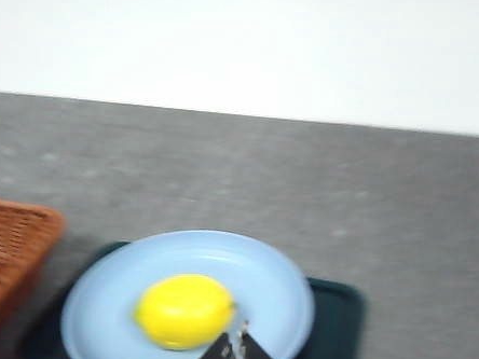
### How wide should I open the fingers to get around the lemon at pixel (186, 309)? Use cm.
7.2 centimeters

